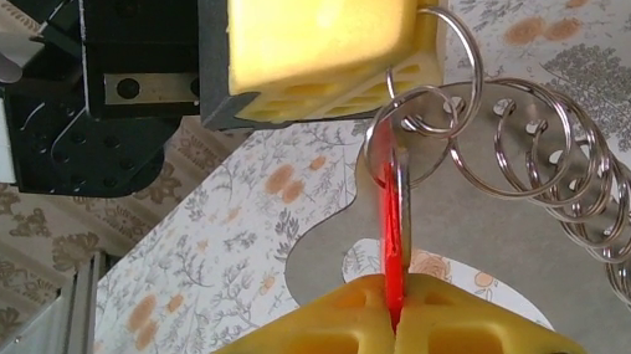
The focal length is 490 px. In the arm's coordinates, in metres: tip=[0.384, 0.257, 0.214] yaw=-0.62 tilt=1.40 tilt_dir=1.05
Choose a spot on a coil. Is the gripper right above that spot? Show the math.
Coil: at (614, 227)
Spot straight below the gripper: below the picture
Gap right in the picture ≈ 0.042 m
Gap up in the picture ≈ 0.024 m
Picture right, in the arm's axes = (cos(yaw), sin(yaw)) = (cos(-0.62), sin(-0.62)) = (0.814, -0.581)
Picture up, in the arm's axes = (-sin(yaw), cos(yaw)) = (0.581, 0.814)
Move = gap right × picture right + gap up × picture up = 0.042 × (0.814, -0.581) + 0.024 × (0.581, 0.814) = (0.048, -0.005) m
Target = tip + move = (0.384, 0.257) + (0.048, -0.005) = (0.432, 0.252) m
Distance to move = √(0.048² + (-0.005)²) = 0.048 m
Lined up (within 0.02 m)? 0.048 ≥ 0.02, so no
